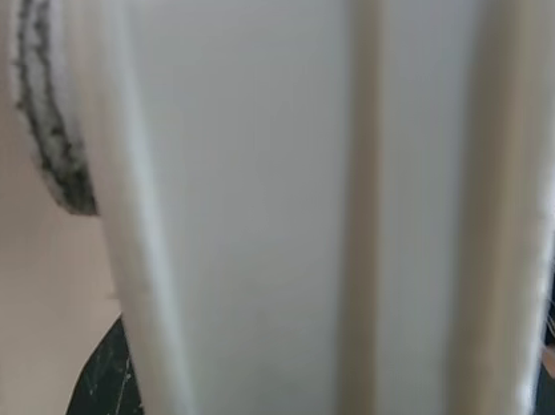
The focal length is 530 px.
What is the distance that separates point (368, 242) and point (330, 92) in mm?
17

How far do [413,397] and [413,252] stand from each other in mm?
18

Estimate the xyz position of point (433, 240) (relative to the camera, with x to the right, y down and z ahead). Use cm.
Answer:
(1.7, 0.4, 5.9)

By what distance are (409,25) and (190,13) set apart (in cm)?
2.1

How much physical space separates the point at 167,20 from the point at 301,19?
13 mm

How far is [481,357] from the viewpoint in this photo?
0.204 ft

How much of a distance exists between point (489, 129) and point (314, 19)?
0.02 metres

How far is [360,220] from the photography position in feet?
0.19

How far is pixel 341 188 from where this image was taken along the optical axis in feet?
0.19

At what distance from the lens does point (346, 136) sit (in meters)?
0.06

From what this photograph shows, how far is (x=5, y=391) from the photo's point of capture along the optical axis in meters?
0.14

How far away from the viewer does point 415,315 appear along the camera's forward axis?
0.202ft

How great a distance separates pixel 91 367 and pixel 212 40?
0.147ft

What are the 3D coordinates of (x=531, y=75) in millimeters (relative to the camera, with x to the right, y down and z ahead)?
(25, -13, 54)

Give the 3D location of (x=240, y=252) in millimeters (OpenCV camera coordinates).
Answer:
(-4, 5, 57)

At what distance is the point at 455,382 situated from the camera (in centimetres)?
6.3

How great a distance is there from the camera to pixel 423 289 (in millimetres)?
61

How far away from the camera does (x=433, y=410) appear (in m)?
0.06
